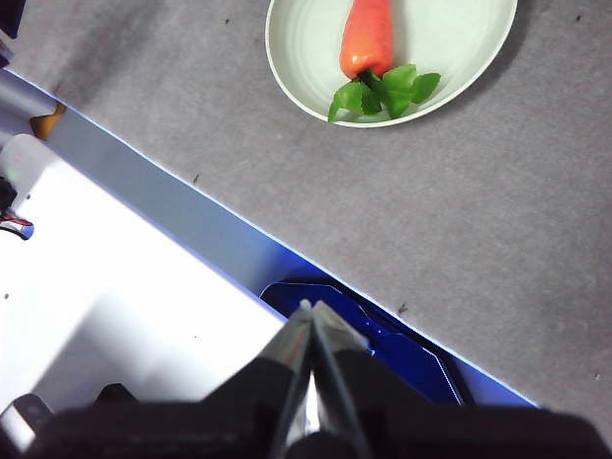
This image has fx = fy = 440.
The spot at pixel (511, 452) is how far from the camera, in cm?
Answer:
5.3 cm
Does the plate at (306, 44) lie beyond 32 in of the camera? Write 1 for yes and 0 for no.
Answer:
0
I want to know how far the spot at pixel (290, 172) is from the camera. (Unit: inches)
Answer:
15.0 in
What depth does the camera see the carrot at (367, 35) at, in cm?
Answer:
33.6 cm
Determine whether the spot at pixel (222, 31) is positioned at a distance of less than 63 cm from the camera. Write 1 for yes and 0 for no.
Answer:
1
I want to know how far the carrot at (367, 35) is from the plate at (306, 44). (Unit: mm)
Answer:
78 mm
